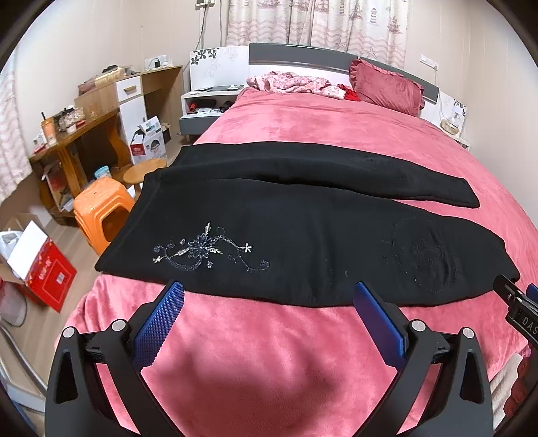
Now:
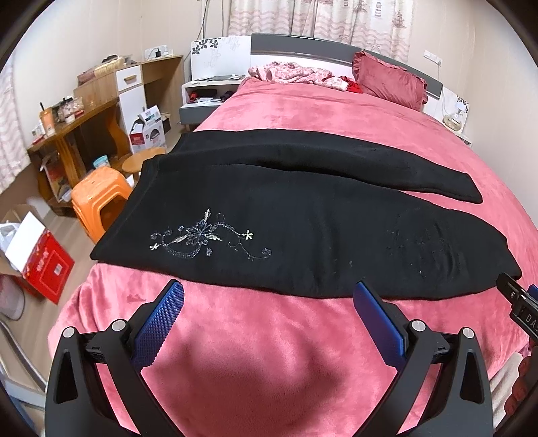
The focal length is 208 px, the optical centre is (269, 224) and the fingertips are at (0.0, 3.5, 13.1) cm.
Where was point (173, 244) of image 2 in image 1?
[176, 257]
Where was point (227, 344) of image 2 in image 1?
[228, 352]
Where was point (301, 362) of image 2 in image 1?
[298, 368]
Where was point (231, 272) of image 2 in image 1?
[232, 283]
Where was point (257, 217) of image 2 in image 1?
[256, 230]
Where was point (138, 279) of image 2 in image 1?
[142, 290]
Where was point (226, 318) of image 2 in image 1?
[227, 327]
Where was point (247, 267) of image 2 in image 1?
[246, 278]
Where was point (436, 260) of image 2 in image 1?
[432, 267]
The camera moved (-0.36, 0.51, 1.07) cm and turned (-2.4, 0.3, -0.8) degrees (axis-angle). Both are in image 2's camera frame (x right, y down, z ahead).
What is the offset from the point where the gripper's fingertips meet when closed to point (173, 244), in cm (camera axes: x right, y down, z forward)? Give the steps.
In image 1: (176, 257)
Lens distortion: small
Without the rotation = (176, 257) rotated by (2.4, -0.3, 0.8) degrees = (175, 247)
Disparity in y = 247 - 244 = 3 px, too small to triangulate
Depth by eye ≈ 23.5 cm
Right of the camera ≈ -11.8 cm
Down from the camera ≈ 2.5 cm
Offset = (right, down, depth) - fingertips = (-11.8, 2.5, 23.5) - (0.0, 3.5, 13.1) = (-11.8, -1.0, 10.4) cm
Would closing now pinch that exact spot? no
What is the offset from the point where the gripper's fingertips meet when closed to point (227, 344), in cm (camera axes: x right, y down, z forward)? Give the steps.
In image 1: (228, 352)
Lens distortion: too large to triangulate
Depth by eye ≈ 17.8 cm
Right of the camera ≈ -4.2 cm
Down from the camera ≈ 12.0 cm
Offset = (right, down, depth) - fingertips = (-4.2, 12.0, 17.8) - (0.0, 3.5, 13.1) = (-4.2, 8.5, 4.7) cm
Would closing now pinch that exact spot? no
